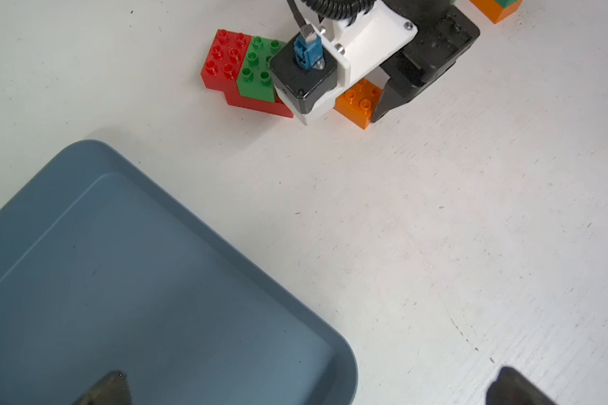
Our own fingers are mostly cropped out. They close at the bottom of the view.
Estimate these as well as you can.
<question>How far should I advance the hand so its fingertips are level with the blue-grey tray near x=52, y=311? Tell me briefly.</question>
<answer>I'd say 14.3 centimeters.</answer>
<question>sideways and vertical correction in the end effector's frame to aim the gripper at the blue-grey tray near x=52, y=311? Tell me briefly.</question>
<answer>Shift 19.7 centimeters left and 12.0 centimeters down.</answer>
